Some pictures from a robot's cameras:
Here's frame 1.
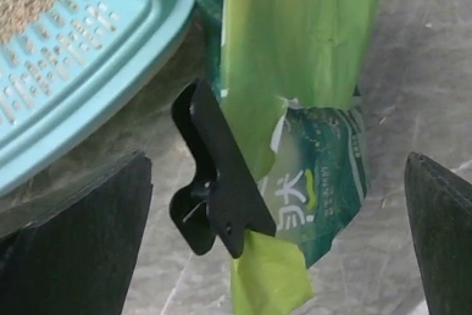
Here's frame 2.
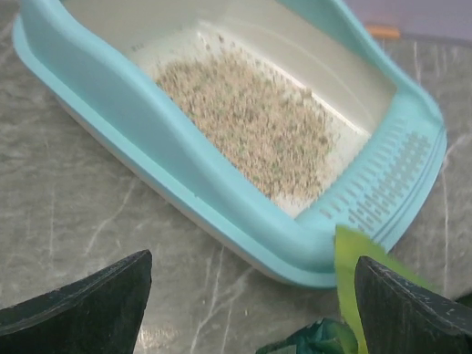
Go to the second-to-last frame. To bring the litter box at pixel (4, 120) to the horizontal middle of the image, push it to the right.
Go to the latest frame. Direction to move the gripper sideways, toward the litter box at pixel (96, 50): left.
